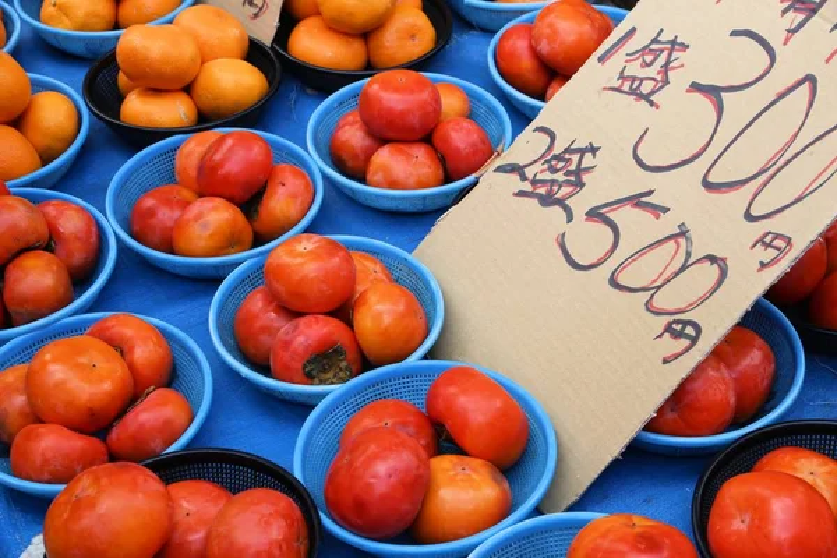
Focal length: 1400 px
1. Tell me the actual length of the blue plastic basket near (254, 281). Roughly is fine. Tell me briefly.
I make the blue plastic basket near (254, 281) about 0.2 m.
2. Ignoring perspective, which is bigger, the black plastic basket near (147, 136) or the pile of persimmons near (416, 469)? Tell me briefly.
I think the black plastic basket.
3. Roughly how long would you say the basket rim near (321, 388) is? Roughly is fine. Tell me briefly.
It's 0.2 m long.
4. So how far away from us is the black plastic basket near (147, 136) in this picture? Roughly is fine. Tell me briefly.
1.4 m.
